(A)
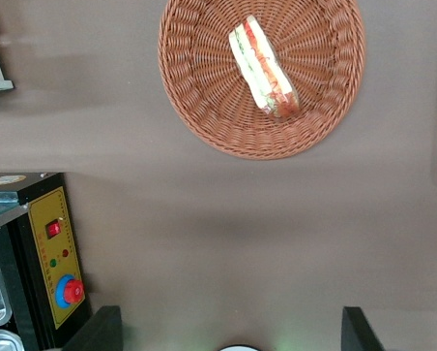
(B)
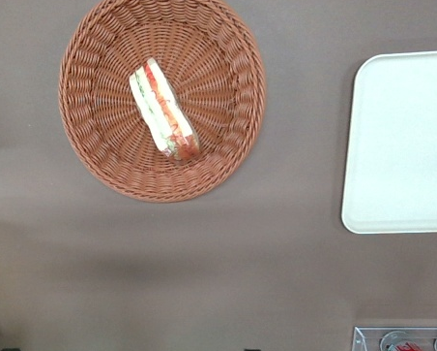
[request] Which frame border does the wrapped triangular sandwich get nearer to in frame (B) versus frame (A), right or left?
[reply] Left
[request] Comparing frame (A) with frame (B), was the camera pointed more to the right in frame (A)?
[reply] No
